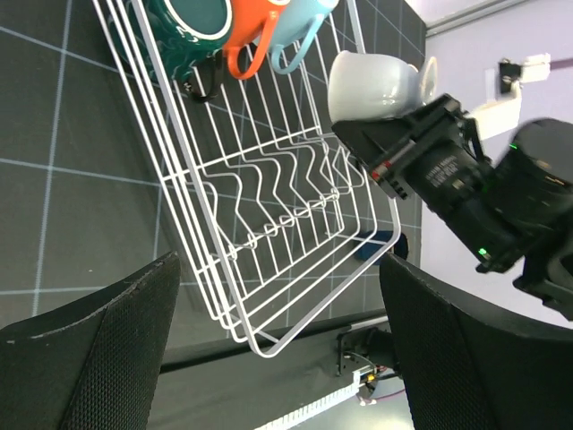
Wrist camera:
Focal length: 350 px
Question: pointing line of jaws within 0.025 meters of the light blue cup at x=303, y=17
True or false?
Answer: false

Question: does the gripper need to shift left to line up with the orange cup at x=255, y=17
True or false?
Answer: true

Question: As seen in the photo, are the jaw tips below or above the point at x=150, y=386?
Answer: above

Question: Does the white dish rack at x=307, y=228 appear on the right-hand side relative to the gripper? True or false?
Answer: true

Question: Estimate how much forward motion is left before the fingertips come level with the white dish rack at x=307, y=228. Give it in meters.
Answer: around 0.258 meters

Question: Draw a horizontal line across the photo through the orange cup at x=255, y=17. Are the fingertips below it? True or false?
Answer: true

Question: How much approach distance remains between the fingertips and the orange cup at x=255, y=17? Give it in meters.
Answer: around 0.287 meters

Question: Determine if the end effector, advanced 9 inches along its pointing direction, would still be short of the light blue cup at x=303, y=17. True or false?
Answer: true

